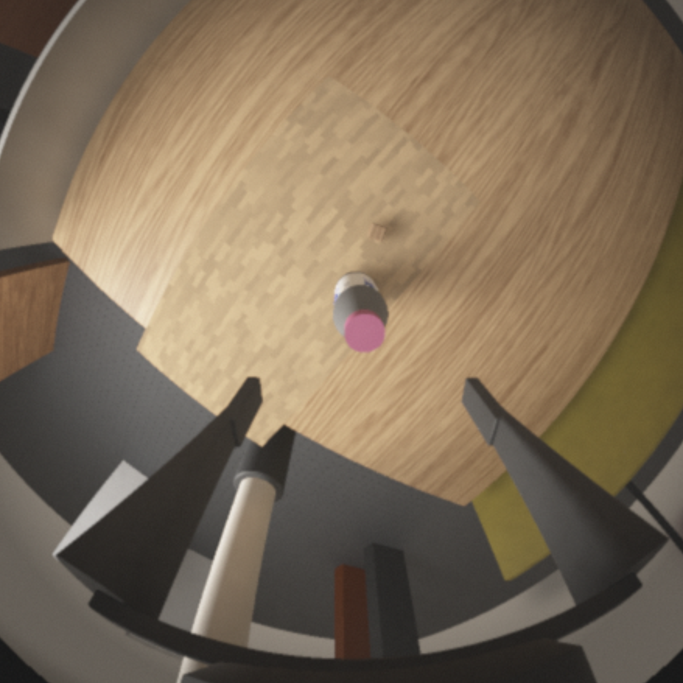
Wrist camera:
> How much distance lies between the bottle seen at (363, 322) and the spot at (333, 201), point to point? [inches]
7.5 inches
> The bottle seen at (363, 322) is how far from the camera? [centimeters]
21.4 centimeters
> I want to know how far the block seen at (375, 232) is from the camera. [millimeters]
323 millimeters
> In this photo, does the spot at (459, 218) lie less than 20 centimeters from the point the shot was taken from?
no
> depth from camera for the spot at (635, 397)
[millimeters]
344 millimeters
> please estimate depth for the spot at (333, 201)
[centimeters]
32.6 centimeters
